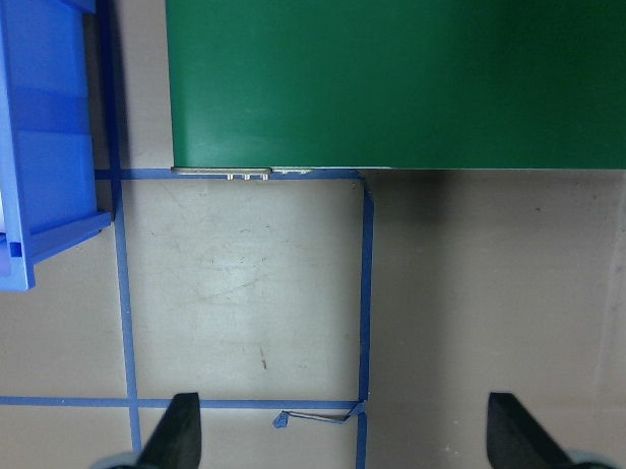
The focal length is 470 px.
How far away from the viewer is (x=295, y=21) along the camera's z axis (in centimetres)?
35.2

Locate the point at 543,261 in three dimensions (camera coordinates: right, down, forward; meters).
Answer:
(0.223, 0.026, 0.457)

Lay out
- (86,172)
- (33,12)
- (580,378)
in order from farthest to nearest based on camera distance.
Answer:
(580,378) → (86,172) → (33,12)

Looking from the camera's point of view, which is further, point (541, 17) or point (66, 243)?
point (66, 243)

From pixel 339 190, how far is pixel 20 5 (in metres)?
0.28

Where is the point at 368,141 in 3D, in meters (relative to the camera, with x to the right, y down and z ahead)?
(0.043, -0.072, 0.367)

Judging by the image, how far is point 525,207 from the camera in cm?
44.7

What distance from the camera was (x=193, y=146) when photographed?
0.37m

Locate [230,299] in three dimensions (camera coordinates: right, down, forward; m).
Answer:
(-0.082, 0.065, 0.469)

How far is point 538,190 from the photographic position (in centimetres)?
44.3

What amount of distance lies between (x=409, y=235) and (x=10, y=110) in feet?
1.10

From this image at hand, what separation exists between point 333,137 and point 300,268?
0.483 feet

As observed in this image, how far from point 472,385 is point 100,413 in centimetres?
38.9

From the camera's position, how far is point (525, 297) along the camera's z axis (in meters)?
0.47

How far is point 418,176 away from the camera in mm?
442

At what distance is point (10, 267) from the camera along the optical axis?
1.106 ft

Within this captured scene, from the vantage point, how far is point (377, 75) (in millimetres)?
359

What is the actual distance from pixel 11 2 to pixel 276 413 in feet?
1.38

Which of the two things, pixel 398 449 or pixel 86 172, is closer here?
pixel 86 172

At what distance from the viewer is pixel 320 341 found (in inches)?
18.77

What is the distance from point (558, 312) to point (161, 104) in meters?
0.43

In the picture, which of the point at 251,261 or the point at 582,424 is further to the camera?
the point at 582,424

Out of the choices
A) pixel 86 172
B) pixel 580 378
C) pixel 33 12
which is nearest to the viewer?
pixel 33 12
